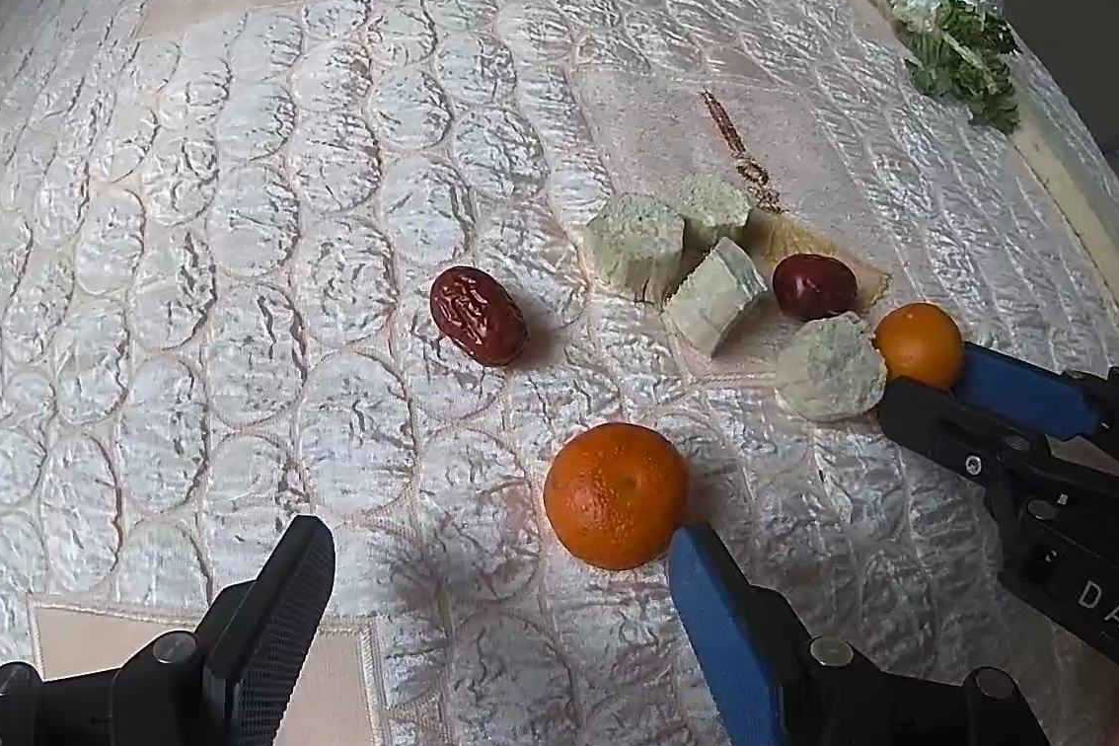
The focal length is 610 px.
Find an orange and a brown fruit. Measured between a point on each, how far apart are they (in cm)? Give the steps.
Orange: pixel (619, 485), depth ≈ 12.4 cm
Brown fruit: pixel (471, 307), depth ≈ 14.8 cm
Offset in the image plane ≈ 5.1 cm
Depth offset = 14.8 - 12.4 = 2.4 cm
Total distance = √(offset in the image plane² + depth offset²) = √(5.1² + 2.4²) = 5.6 cm
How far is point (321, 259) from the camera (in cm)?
17.0
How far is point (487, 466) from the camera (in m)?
0.149
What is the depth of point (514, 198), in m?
0.182
